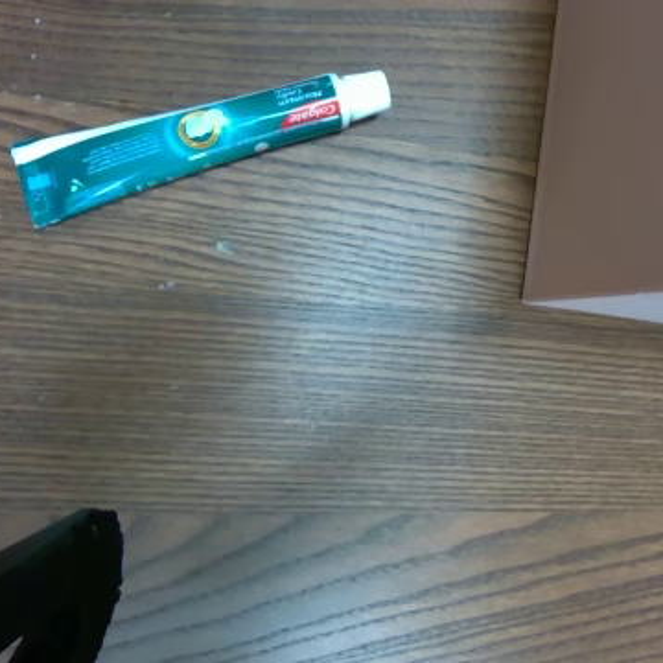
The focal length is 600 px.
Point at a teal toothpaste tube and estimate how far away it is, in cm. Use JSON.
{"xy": [87, 166], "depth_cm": 22.4}
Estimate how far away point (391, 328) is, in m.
0.265
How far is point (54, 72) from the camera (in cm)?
23.1
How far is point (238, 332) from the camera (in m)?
0.249
